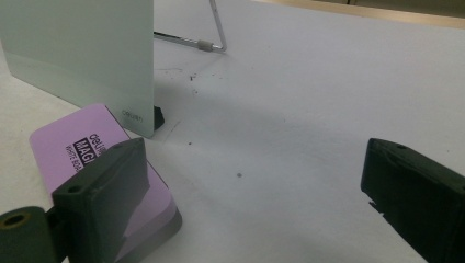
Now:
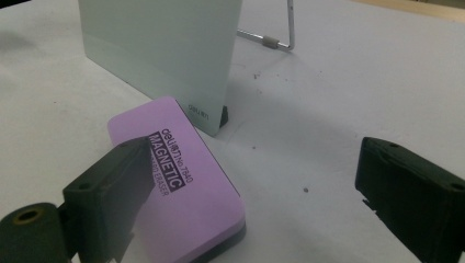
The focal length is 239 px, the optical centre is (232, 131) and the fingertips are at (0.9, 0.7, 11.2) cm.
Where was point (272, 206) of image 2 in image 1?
[207, 195]
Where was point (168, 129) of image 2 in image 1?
[96, 134]
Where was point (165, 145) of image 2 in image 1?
[92, 150]
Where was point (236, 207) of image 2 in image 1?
[162, 197]
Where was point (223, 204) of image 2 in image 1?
[150, 196]
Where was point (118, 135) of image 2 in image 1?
[42, 148]
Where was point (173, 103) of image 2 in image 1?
[103, 109]
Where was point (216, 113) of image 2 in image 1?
[149, 115]
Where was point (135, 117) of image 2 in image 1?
[61, 127]
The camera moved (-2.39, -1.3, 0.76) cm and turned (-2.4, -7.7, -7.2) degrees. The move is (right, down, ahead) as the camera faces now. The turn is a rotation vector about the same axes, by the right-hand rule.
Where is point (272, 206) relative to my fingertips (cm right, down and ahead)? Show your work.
In image 1: (207, 195)
Lens distortion: small
Corrected for the turn = (207, 195) rotated by (2.4, 7.7, 7.2) degrees = (232, 182)
Parallax in x = 232 - 272 = -40 px
Pixels from centre = 232 - 232 = 0 px
Depth = (focal length × move right - pixels from centre × move ahead) / parallax = (239 × (-2.39) - 0 × 0.76) / (-40) = (-571.21 - 0) / (-40) = -571.21 / (-40) = 14.3 cm
Right of the camera = (x - centre x) × depth / focal length = (272 - 232) × 14.3 / 239 = 2.4 cm
Down from the camera = (y - centre y) × depth / focal length = (206 - 131) × 14.3 / 239 = 4.5 cm
From the fingertips = (right, down, depth) - fingertips = (2.4, 4.5, 14.3) - (0.9, 0.7, 11.2) = (1.5, 3.8, 3.1) cm
Is that point where the fingertips would close? no
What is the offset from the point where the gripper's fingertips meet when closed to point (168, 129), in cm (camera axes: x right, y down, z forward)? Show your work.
In image 1: (96, 134)
Lens distortion: small
Corrected for the turn = (96, 134) rotated by (2.4, 7.7, 7.2) degrees = (137, 110)
Parallax in x = 137 - 168 = -31 px
Pixels from centre = 137 - 232 = -95 px
Depth = (focal length × move right - pixels from centre × move ahead) / parallax = (239 × (-2.39) - (-95) × 0.76) / (-31) = (-571.21 - (-72.2)) / (-31) = -499.01 / (-31) = 16.1 cm
Right of the camera = (x - centre x) × depth / focal length = (168 - 232) × 16.1 / 239 = -4.3 cm
Down from the camera = (y - centre y) × depth / focal length = (129 - 131) × 16.1 / 239 = -0.1 cm
From the fingertips = (right, down, depth) - fingertips = (-4.3, -0.1, 16.1) - (0.9, 0.7, 11.2) = (-5.2, -0.8, 4.9) cm
Is that point where the fingertips would close? no
